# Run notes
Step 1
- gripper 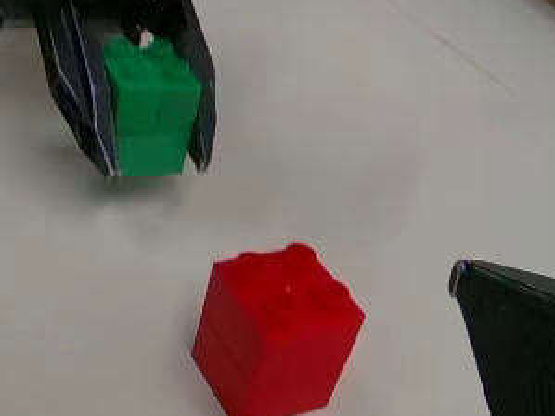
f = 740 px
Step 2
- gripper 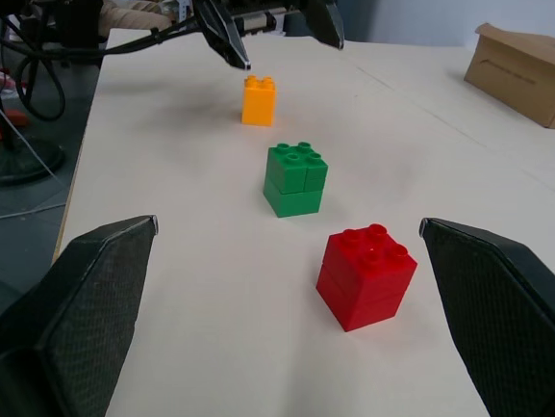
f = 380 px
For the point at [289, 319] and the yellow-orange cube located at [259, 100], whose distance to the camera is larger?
the yellow-orange cube located at [259, 100]
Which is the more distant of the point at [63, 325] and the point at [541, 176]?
the point at [541, 176]
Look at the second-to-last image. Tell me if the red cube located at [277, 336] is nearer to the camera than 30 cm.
yes
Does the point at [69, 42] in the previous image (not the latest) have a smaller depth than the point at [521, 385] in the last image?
no
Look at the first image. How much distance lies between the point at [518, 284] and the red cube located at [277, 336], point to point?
9.8 cm
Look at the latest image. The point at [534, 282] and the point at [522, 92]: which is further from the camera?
the point at [522, 92]
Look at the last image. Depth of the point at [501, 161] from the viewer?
37.6 cm
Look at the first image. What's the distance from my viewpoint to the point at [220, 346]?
20.2 cm
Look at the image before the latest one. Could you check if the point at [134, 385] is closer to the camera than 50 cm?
yes
